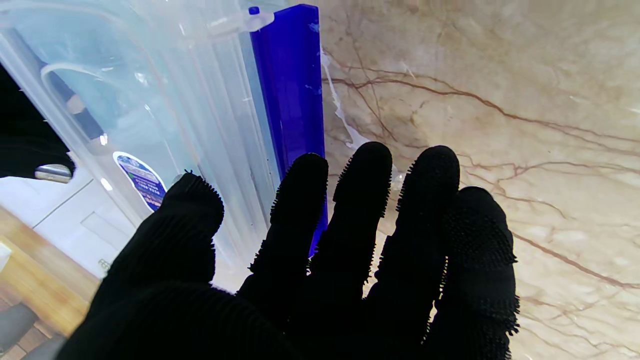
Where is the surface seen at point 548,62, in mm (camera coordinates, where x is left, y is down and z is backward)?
(-80, -43, -92)

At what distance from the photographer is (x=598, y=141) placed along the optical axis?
0.323 feet

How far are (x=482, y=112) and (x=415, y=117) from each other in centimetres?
2.7

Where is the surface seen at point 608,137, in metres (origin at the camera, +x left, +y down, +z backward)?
(-0.106, -0.019, -0.096)

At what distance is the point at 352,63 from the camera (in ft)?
0.414

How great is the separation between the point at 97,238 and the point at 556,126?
0.599 metres

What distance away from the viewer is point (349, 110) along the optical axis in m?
0.144

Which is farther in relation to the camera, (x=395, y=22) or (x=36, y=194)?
(x=36, y=194)

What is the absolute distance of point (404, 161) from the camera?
0.147 meters

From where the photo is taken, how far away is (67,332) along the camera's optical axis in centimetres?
38.4

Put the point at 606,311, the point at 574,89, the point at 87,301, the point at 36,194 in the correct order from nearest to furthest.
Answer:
the point at 574,89 < the point at 606,311 < the point at 87,301 < the point at 36,194

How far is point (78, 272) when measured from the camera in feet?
1.428

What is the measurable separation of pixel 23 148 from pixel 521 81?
242mm

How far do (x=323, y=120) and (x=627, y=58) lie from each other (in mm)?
123

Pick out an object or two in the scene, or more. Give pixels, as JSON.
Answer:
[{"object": "blue latch", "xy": [294, 75]}]

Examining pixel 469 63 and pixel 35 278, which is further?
pixel 35 278

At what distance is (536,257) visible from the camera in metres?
0.144

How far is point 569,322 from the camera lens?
16.0cm
